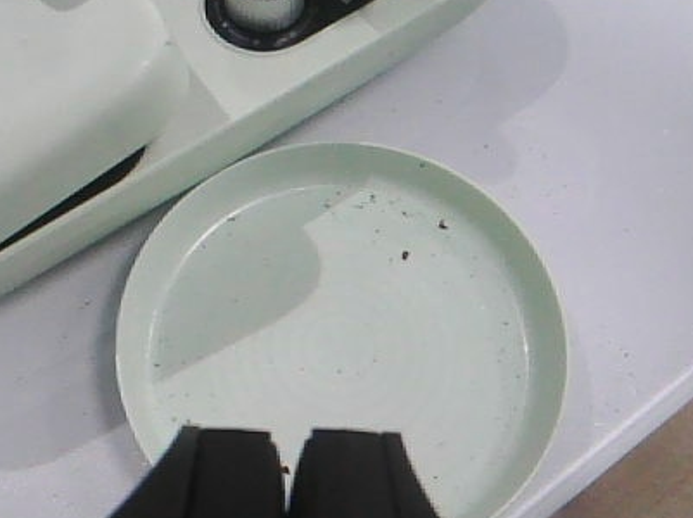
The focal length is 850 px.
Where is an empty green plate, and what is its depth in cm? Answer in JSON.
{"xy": [343, 337], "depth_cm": 36.2}
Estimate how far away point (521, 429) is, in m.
0.344
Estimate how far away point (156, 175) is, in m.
0.335
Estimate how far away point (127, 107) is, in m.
0.289
